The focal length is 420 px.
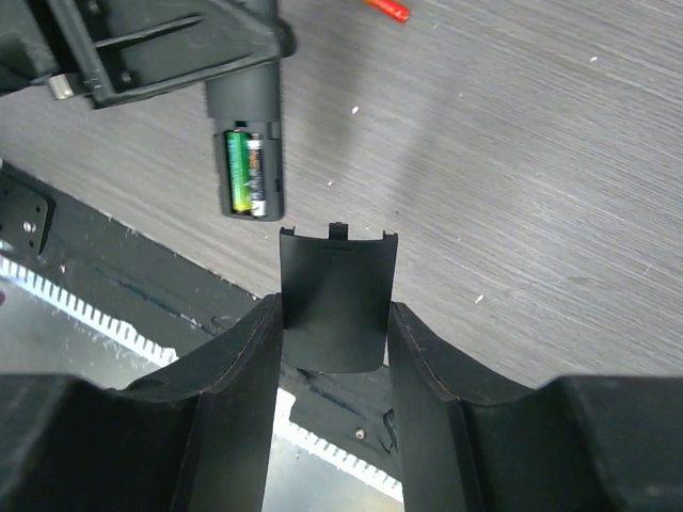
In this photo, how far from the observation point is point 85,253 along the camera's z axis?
0.427 metres

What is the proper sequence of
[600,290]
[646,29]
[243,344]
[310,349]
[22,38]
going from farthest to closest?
[600,290], [646,29], [22,38], [310,349], [243,344]

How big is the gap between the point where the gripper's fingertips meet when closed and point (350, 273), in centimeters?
2.0

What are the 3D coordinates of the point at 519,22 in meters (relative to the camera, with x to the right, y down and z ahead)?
(0.125, -0.165, 0.293)

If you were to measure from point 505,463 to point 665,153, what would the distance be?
0.338 meters

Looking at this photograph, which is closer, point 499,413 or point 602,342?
point 499,413

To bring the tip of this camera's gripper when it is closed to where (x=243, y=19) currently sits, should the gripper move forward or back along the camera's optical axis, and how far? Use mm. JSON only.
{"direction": "forward", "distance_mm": 30}

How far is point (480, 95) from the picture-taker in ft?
1.019

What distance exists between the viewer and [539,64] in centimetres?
29.7

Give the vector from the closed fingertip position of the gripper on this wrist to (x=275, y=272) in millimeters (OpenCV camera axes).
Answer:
(-59, -2, 237)

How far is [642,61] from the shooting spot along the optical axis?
0.283m

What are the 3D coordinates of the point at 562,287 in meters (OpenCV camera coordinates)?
(0.176, 0.025, 0.332)

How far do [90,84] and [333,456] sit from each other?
14.92 inches

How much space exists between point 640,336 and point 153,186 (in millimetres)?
440

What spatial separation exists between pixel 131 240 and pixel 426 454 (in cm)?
40.8

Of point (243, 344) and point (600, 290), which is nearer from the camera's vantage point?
point (243, 344)

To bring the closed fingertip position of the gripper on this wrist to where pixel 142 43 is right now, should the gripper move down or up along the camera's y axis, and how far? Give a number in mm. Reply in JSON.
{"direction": "up", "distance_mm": 114}

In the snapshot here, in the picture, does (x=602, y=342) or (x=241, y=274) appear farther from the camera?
(x=241, y=274)

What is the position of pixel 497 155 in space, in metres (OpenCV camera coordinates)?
(0.118, -0.077, 0.318)

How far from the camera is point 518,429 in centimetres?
4.4

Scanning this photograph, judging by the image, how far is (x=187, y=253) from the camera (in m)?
0.402

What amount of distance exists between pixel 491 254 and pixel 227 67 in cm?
24.4

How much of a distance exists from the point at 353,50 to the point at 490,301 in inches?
9.03

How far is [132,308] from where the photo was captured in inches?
16.89

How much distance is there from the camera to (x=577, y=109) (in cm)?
29.9

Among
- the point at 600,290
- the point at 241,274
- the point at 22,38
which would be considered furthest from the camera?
the point at 241,274

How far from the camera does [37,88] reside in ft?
1.289
